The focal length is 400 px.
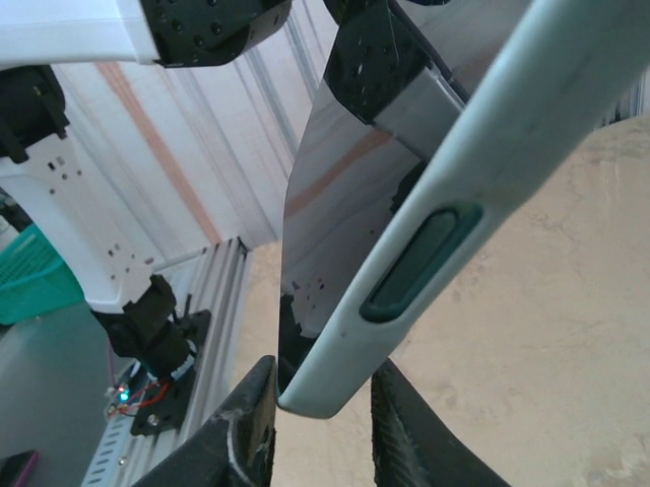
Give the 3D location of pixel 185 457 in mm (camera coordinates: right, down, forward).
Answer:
(-21, 33, 60)

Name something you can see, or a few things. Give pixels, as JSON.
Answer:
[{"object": "phone", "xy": [325, 213]}]

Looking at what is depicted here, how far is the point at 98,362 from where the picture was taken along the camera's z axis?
637mm

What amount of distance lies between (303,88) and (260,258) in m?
0.303

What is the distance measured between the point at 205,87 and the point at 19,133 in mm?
380

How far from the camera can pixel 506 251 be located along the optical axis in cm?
51.1

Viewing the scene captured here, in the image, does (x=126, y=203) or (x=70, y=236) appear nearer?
(x=70, y=236)

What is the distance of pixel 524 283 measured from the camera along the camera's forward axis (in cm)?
45.8

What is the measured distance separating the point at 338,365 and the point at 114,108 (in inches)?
29.31

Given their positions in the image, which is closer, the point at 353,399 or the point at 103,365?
the point at 353,399

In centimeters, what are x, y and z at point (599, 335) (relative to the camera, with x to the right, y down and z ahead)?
(26.3, 9.0, 37.6)

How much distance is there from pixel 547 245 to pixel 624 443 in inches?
9.74

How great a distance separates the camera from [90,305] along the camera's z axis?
0.464 metres

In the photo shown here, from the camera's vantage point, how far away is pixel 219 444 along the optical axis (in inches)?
2.47

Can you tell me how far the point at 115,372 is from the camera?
0.603 meters

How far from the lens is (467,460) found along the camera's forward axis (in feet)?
0.201

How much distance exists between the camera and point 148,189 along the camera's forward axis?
762mm

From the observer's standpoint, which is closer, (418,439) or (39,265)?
(418,439)
